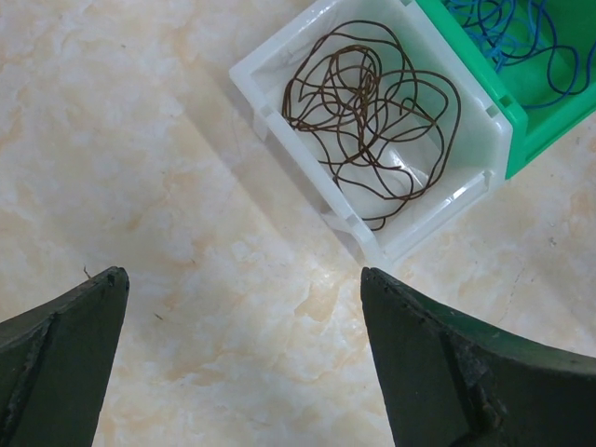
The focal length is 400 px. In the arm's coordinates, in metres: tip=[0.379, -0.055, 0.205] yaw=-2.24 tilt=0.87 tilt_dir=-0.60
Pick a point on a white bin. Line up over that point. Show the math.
White bin: pixel (261, 74)
Going straight down, the gripper lands at: (260, 245)
Gap right in the picture ≈ 0.003 m
Gap up in the picture ≈ 0.116 m
Picture right, in the arm's axes = (cos(yaw), sin(yaw)) = (cos(-2.24), sin(-2.24)) = (-0.620, -0.784)
Picture up, in the arm's axes = (-sin(yaw), cos(yaw)) = (0.784, -0.620)
Move = gap right · picture right + gap up · picture up = 0.003 · (-0.620, -0.784) + 0.116 · (0.784, -0.620) = (0.089, -0.074) m
Goal = tip + move = (0.379, -0.055) + (0.089, -0.074) = (0.468, -0.129) m
Length of the move = √(0.089² + (-0.074)²) = 0.116 m
Already lined up (within 0.02 m)? 0.116 ≥ 0.02, so no
